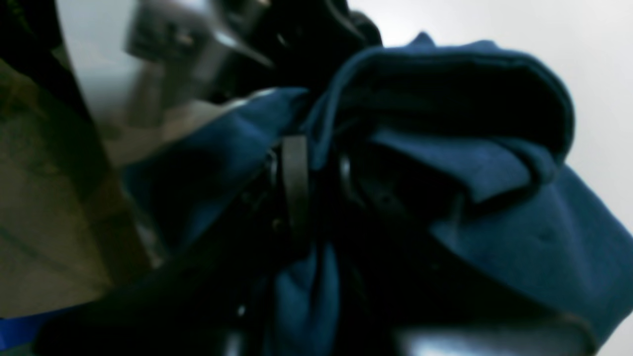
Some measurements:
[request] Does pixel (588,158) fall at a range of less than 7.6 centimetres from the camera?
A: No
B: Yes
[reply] A: No
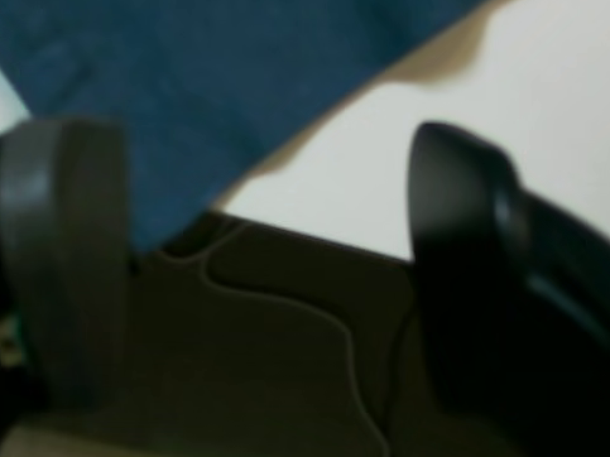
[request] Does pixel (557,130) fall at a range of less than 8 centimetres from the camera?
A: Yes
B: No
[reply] B: No
